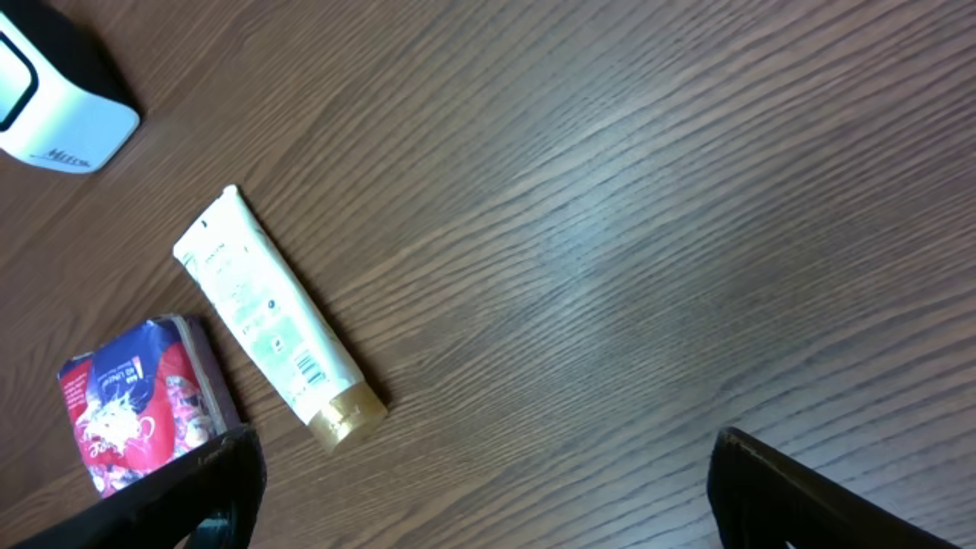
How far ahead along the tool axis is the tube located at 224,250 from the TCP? 26.8 cm
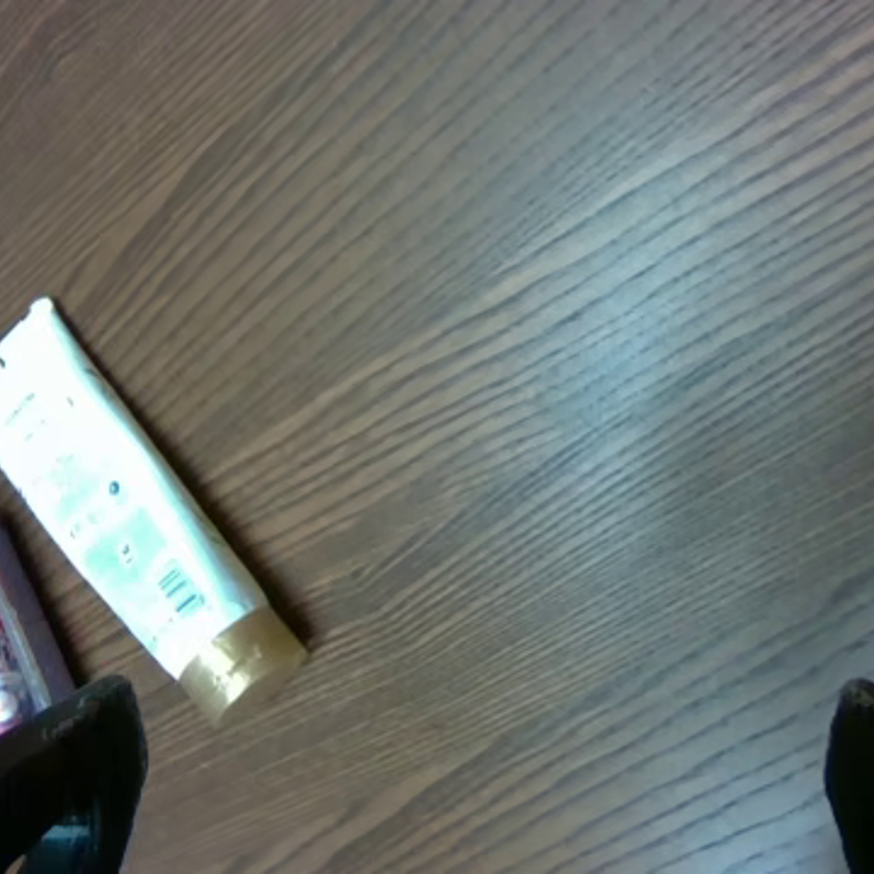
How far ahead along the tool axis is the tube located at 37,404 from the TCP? 26.3 cm
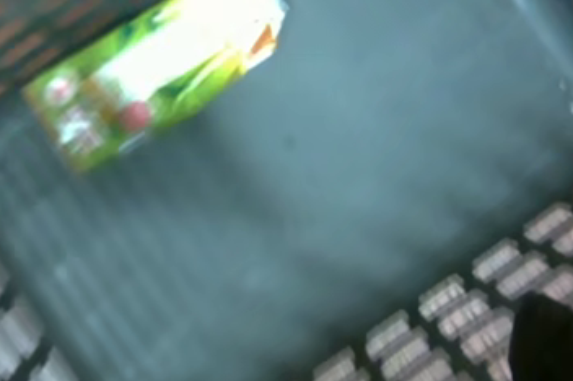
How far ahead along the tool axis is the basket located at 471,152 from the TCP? 20.7 cm
